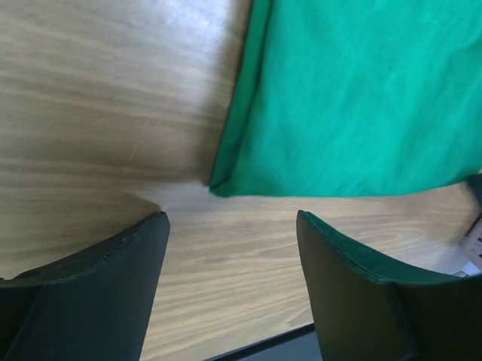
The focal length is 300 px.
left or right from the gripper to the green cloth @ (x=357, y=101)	right
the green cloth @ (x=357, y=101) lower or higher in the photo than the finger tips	higher
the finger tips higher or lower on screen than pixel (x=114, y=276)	higher
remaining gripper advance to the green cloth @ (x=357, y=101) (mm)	55
